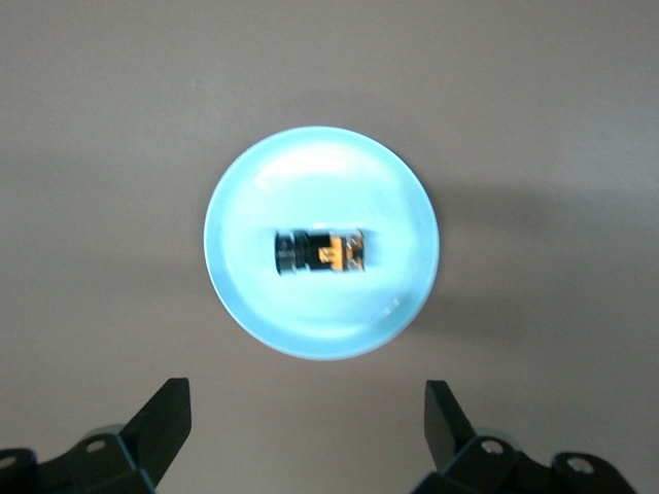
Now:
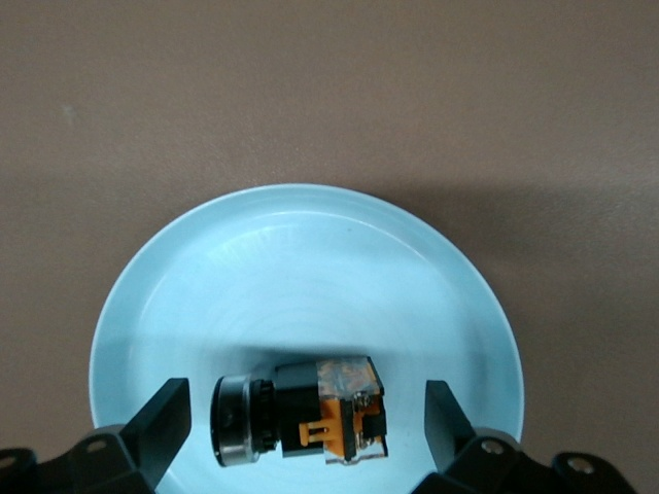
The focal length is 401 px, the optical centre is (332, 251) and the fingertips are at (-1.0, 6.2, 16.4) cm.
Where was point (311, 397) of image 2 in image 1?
[326, 239]
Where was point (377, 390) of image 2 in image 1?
[360, 237]
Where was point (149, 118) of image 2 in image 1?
[239, 88]
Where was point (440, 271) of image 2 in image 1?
[400, 182]
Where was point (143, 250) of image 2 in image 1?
[236, 162]
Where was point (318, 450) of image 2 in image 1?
[328, 267]
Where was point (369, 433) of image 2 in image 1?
[355, 257]
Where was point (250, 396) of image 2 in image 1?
[294, 238]
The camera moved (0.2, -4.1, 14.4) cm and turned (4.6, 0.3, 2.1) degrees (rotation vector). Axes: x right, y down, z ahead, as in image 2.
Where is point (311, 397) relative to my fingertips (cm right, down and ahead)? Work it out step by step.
Same point in image 1: (326, 239)
Lens distortion: small
With the camera's turn undone = (326, 239) rotated by (-4.6, -0.3, -2.1) degrees = (324, 271)
Disparity in y = 271 − 397 = -126 px
Pixels from centre = 271 − 251 = 20 px
Depth = (focal length × move down − pixels from centre × move ahead) / disparity = (401 × (-4.1) − 20 × 14.4) / (-126) = (-1644.1 − 288) / (-126) = -1932.1 / (-126) = 15.3 cm
Right of the camera = (x − centre x) × depth / focal length = (311 − 332) × 15.3 / 401 = -0.8 cm
Down from the camera = (y − centre y) × depth / focal length = (397 − 251) × 15.3 / 401 = 5.6 cm
Offset = (right, down, depth) − fingertips = (-0.8, 5.6, 15.3) − (-1.0, 6.2, 16.4) = (0.2, -0.6, -1.1) cm
Would the fingertips close on that exact spot? yes
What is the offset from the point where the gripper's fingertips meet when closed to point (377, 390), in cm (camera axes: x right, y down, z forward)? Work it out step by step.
Same point in image 1: (360, 237)
Lens distortion: small
With the camera's turn undone = (360, 237) rotated by (-4.6, -0.3, -2.1) degrees = (358, 268)
Disparity in y = 268 − 390 = -122 px
Pixels from centre = 268 − 251 = 17 px
Depth = (focal length × move down − pixels from centre × move ahead) / disparity = (401 × (-4.1) − 17 × 14.4) / (-122) = (-1644.1 − 244.8) / (-122) = -1888.9 / (-122) = 15.5 cm
Right of the camera = (x − centre x) × depth / focal length = (377 − 332) × 15.5 / 401 = 1.7 cm
Down from the camera = (y − centre y) × depth / focal length = (390 − 251) × 15.5 / 401 = 5.4 cm
Offset = (right, down, depth) − fingertips = (1.7, 5.4, 15.5) − (-1.0, 6.2, 16.4) = (2.7, -0.8, -0.9) cm
Would the fingertips close on that exact spot? maybe
